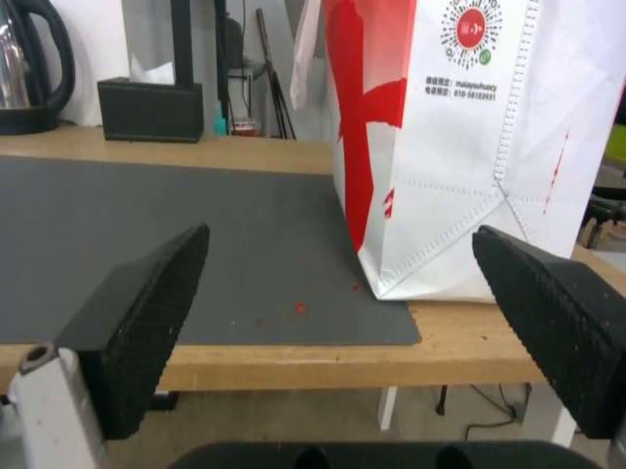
If you stretched a string from point (x=93, y=359) straight to point (x=544, y=367), how long would it be? Answer in metres.
Answer:
0.115
Which is closest to the camera between point (x=557, y=75) and point (x=100, y=45)?
Answer:
point (x=557, y=75)
Compute the depth of point (x=93, y=359) in camera coordinates. Answer in metres.
Answer:
0.066
If I'm looking through this camera, how far away is point (x=108, y=413)? Answer in metres.
Answer:
0.070
What depth does the camera see point (x=156, y=81) at? Answer in metres.
Answer:
0.752
